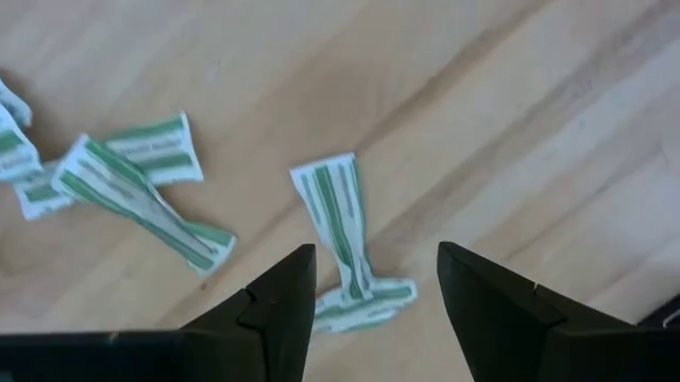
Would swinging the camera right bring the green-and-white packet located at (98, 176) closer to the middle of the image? no
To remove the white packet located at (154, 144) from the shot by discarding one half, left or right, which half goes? left
